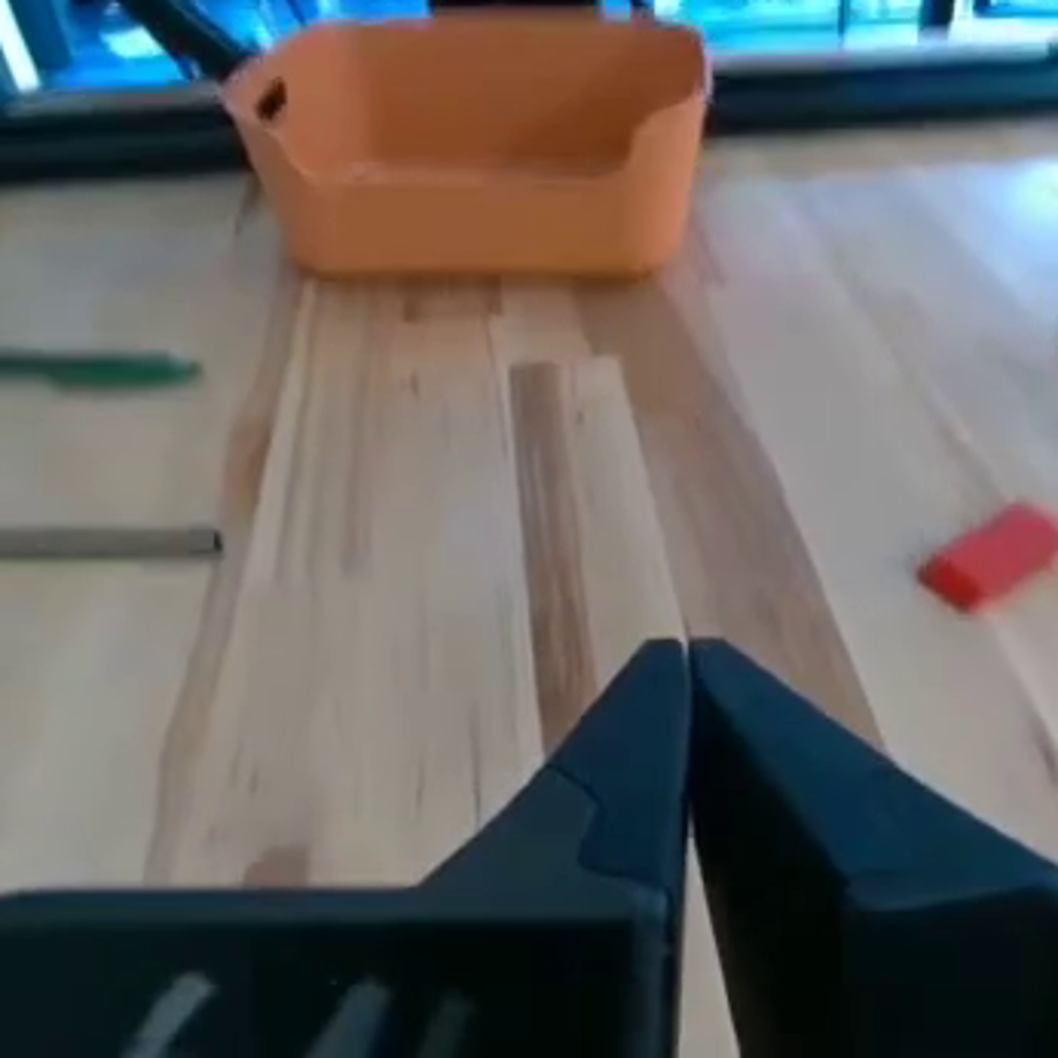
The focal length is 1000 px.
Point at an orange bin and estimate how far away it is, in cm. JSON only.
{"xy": [469, 139], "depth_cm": 52.0}
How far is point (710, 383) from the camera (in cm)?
38.6
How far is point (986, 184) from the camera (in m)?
0.52
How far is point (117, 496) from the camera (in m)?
0.34
